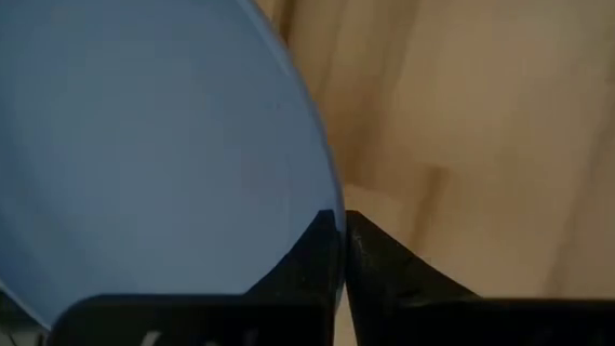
The range from the camera to the surface at (66, 134) is 15.5 cm.
In the real scene, the surface at (504, 254) and the surface at (66, 134) are separated by 23.8 cm, point to point.
Looking through the camera, the surface at (411, 199) is about 22.3 cm away.
From where the picture was taken, the surface at (5, 194) is about 17.2 cm away.
From where the picture was taken, the surface at (504, 254) is about 20.5 cm away.
In this photo, of the surface at (358, 271) and the surface at (18, 142), the more distant one is the surface at (18, 142).
Straight-line distance, the surface at (358, 271) to the surface at (5, 194): 18.4 cm.
The surface at (419, 150) and the surface at (18, 142) are 21.3 cm apart.
